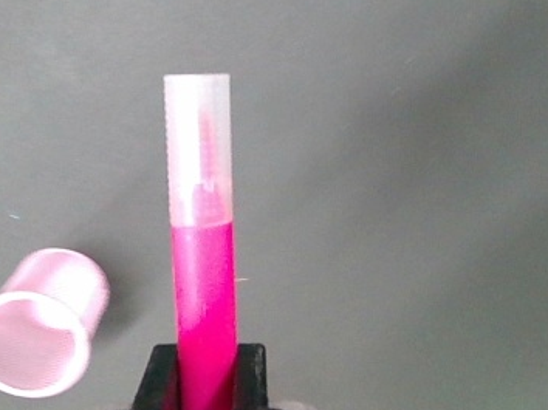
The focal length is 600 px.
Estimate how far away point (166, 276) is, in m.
0.549
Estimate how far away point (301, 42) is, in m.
0.495
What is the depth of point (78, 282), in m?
0.496
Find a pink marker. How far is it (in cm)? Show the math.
Pixel: (202, 252)
Edges: (175, 310), (235, 308)
Span in the image = √((235 - 175)² + (310 - 308)²) = 60 px
Actual span ≈ 1.5 cm
Distance = focal length × actual span / span in the image = 600 × 1.5 / 60 = 15.0 cm
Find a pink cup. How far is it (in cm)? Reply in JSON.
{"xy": [34, 325], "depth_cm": 50.7}
